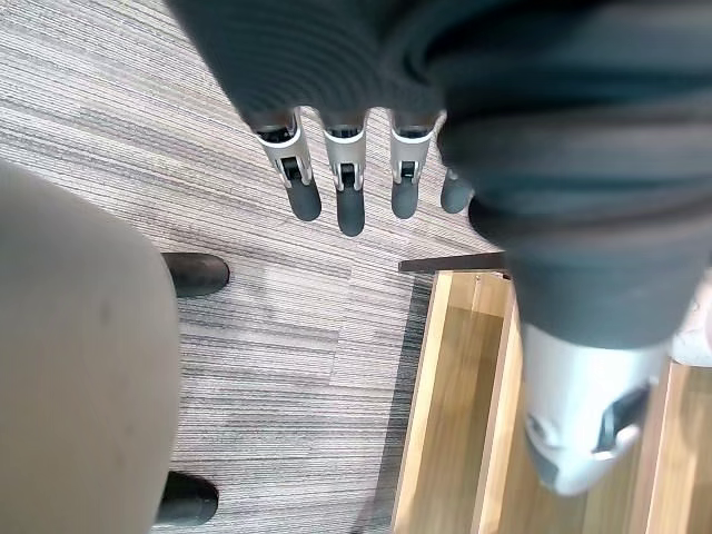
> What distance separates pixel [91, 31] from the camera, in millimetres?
430 millimetres
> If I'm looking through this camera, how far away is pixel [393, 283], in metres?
0.644 metres
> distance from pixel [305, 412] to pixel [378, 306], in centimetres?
22.5 centimetres
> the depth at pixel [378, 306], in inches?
24.8 inches
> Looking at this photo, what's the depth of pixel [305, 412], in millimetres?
571 millimetres
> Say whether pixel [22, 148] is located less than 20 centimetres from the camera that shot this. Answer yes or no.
no
